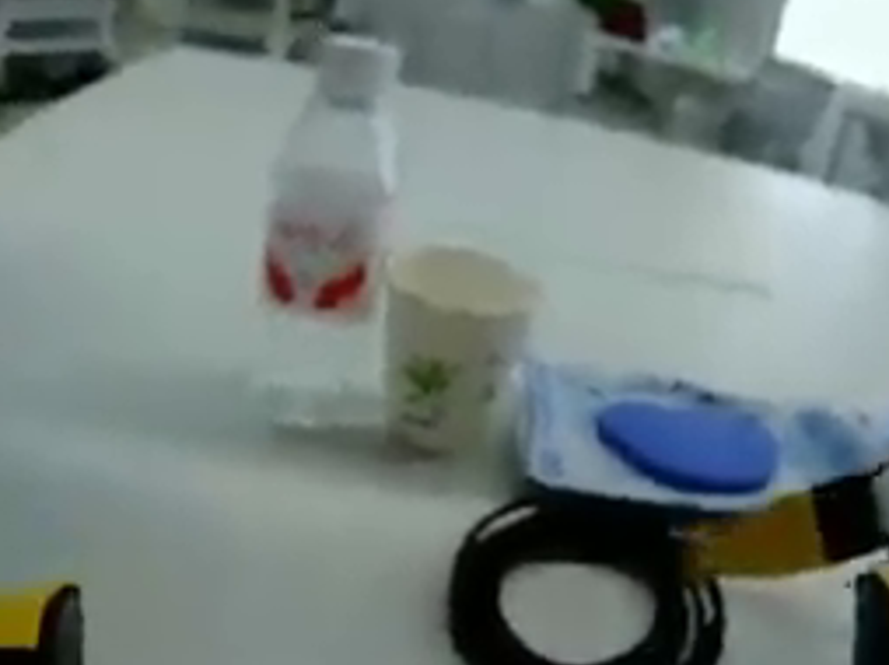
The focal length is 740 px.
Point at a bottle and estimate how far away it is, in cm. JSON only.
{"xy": [323, 218], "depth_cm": 30.2}
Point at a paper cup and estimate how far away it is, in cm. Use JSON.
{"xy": [456, 330], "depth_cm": 31.6}
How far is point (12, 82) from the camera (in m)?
2.84
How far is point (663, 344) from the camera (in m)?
0.51
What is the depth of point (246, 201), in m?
0.59
